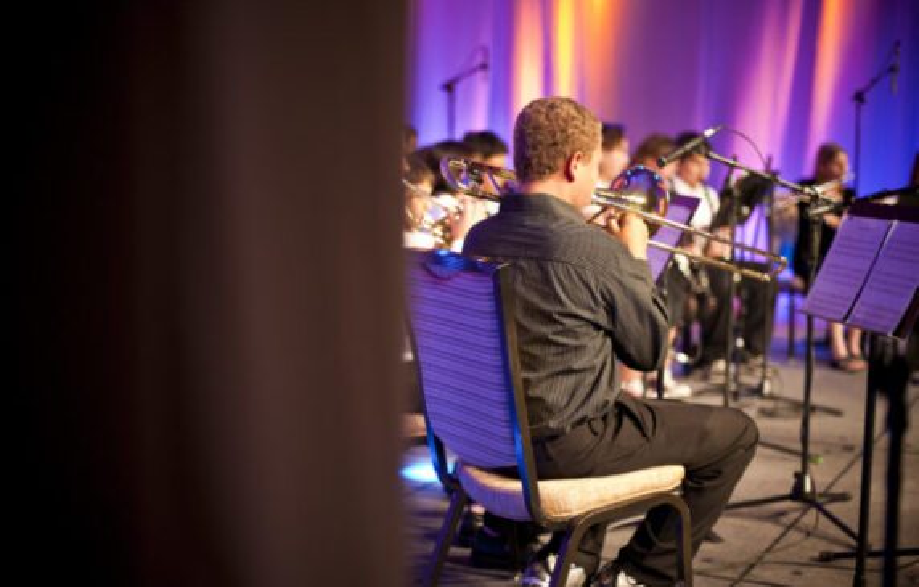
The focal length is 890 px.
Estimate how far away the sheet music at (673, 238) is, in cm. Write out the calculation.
Edge pixels: (693, 196), (655, 282)
True size across the line of sight ≈ 32.9 cm
Size in the image = √((693 − 655)² + (282 − 196)²) = 94 px
Distance from the camera = focal length × true size ÷ size in the image = 890 × 32.9 ÷ 94 = 311.5 cm
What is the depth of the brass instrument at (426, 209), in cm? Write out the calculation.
Edge pixels: (428, 181), (428, 249)
True size across the line of sight ≈ 28.7 cm
Size in the image = 249 − 181 = 68 px
Distance from the camera = focal length × true size ÷ size in the image = 890 × 28.7 ÷ 68 = 375.6 cm
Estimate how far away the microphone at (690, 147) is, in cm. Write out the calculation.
Edge pixels: (657, 165), (722, 125)
True size across the line of sight ≈ 30.9 cm
Size in the image = √((722 − 657)² + (165 − 125)²) = 76 px
Distance from the camera = focal length × true size ÷ size in the image = 890 × 30.9 ÷ 76 = 361.9 cm
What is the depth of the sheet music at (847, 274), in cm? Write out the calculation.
Edge pixels: (869, 217), (821, 318)
True size across the line of sight ≈ 33.4 cm
Size in the image = √((869 − 821)² + (318 − 217)²) = 112 px
Distance from the camera = focal length × true size ÷ size in the image = 890 × 33.4 ÷ 112 = 265.4 cm
